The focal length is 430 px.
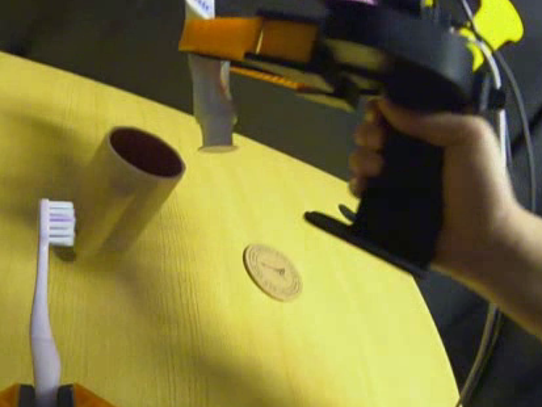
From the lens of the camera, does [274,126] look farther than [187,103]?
Yes

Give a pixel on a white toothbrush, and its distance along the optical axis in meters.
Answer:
(45, 353), 0.125 meters

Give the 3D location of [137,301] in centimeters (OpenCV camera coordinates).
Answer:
(-11.1, 9.7, 34.2)

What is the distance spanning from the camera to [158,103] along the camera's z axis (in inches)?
26.02

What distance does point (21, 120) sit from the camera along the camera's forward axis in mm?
424

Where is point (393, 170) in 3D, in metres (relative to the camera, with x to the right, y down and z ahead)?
(0.070, -0.019, 0.227)

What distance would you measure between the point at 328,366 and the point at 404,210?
1.016 feet

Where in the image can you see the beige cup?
[127, 187]

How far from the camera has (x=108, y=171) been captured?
0.309 meters

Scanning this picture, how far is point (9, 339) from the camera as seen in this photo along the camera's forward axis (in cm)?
23.4

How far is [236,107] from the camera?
71.0 centimetres

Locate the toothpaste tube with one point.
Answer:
(211, 88)

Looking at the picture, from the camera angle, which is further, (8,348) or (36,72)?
(36,72)

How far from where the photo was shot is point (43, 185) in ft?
1.210

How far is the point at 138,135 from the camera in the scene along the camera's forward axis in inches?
14.48

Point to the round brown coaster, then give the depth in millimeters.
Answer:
(273,271), 521 millimeters

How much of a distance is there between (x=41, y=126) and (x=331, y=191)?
0.589 m

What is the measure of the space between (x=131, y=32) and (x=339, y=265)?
49.9cm

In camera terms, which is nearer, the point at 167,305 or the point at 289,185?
the point at 167,305

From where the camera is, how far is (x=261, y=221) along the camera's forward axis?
0.597 meters

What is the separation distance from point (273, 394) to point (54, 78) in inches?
22.40
